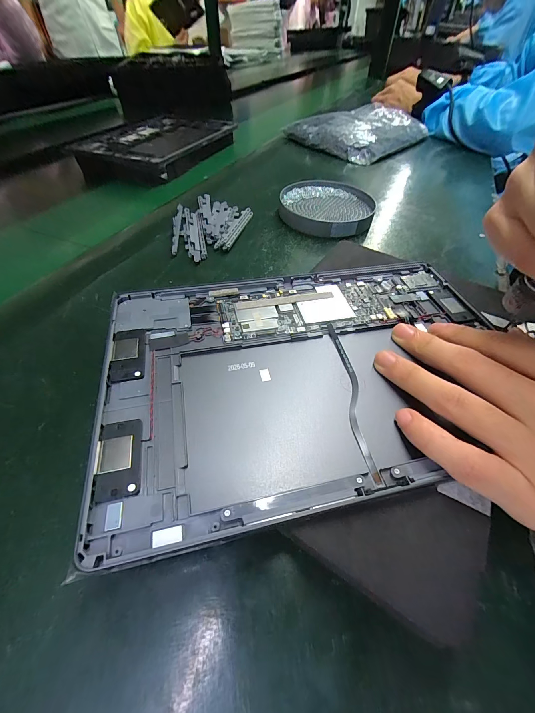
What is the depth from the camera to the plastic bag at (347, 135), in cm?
57.8
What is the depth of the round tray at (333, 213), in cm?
36.2
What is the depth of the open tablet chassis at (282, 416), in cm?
18.5
